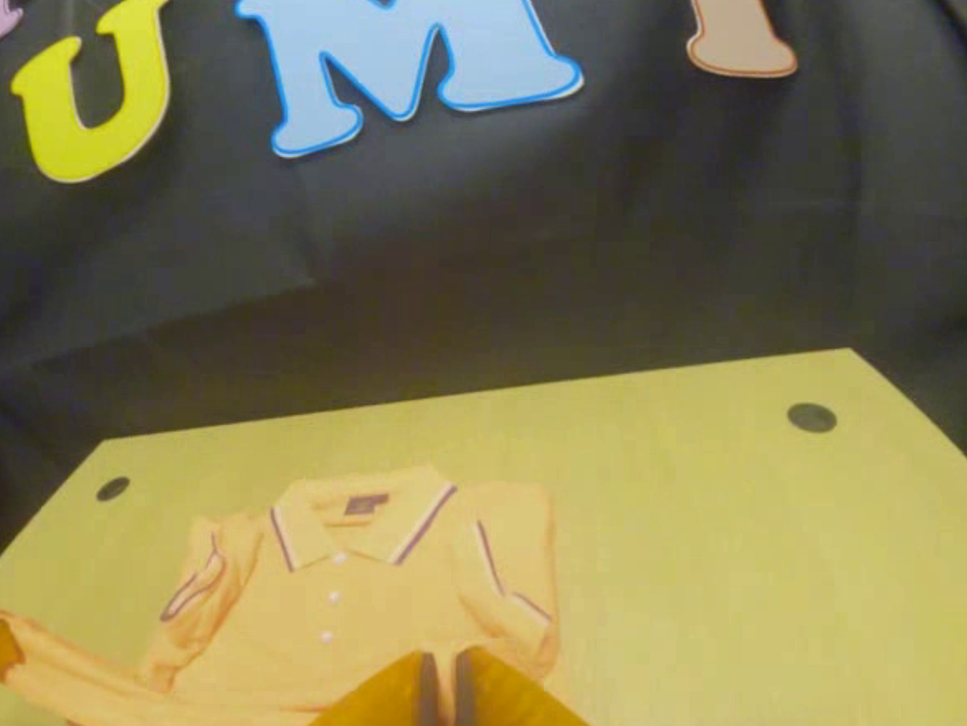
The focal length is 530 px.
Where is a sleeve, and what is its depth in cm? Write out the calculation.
Location: (508, 584)
Edges: (465, 580), (554, 580)
Span in pixels = 554 - 465 = 89 px
Physical span ~ 5.6 cm
Depth = focal length * physical span / span in pixels = 530 * 5.6 / 89 = 33.3 cm
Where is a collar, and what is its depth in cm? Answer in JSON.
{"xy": [419, 490], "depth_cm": 41.8}
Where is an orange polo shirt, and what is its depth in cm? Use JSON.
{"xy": [390, 564], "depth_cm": 36.0}
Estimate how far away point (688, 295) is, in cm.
52.2
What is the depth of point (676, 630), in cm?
26.6
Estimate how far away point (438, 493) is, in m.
0.41
